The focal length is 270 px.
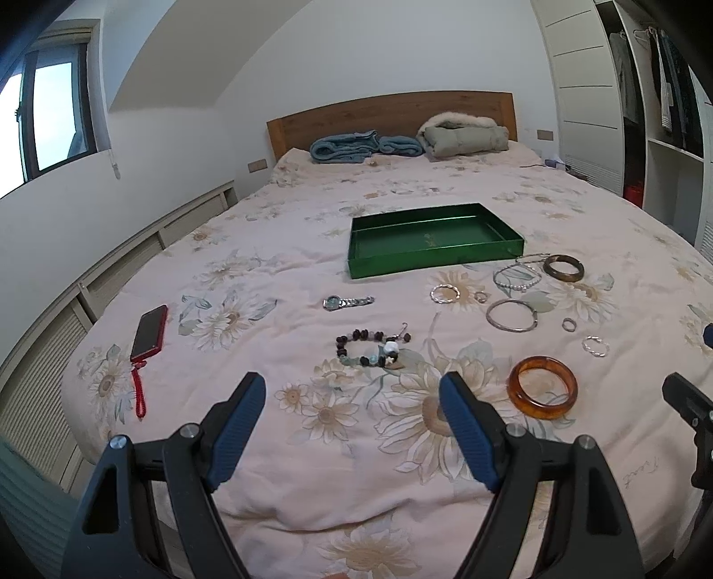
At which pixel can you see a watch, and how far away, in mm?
(348, 302), 392 mm

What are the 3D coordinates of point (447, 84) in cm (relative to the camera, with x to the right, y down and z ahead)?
(66.7, -154.7, 142.5)

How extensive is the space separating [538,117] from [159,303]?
2558 millimetres

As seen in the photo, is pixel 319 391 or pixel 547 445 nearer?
pixel 547 445

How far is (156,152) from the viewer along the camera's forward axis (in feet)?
3.770

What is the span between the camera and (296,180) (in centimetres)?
143.5

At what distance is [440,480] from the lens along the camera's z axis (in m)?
0.172

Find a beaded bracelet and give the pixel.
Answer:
(372,348)

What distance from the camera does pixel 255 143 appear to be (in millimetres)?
1826

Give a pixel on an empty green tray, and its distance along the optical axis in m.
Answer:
(432, 263), 0.414 m

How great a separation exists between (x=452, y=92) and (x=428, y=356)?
2005mm

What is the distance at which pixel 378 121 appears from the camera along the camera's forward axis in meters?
1.623

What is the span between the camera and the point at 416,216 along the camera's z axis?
585 mm

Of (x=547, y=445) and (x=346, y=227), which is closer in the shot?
(x=547, y=445)

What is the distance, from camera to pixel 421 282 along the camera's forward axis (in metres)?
0.393

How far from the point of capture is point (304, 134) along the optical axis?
1.722 metres

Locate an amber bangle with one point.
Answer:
(542, 386)

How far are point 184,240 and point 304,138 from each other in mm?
1373

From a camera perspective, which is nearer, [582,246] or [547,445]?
[547,445]

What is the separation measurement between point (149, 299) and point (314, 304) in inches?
18.45

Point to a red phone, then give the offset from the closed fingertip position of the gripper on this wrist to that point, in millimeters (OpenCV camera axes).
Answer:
(149, 328), offset (-412, 21, 311)

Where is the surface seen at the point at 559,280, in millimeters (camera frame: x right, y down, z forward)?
(311, -30, 330)
